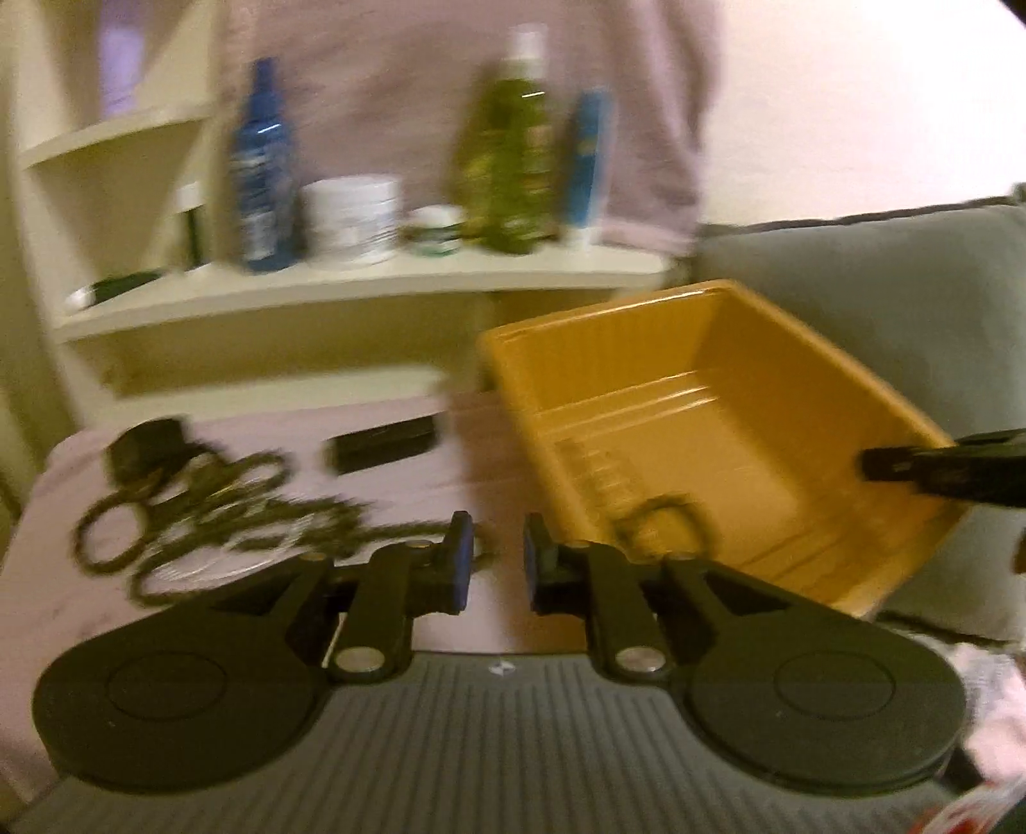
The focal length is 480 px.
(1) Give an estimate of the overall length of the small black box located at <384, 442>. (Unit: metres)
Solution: around 0.075 m
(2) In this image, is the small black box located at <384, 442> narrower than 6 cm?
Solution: yes
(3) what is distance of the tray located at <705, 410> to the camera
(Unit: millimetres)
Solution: around 353 mm
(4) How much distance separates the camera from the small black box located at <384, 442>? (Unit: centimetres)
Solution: around 29.0 cm
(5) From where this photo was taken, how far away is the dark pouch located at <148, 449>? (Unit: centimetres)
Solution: around 23.6 cm
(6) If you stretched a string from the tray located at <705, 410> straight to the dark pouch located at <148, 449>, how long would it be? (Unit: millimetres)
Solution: around 398 mm
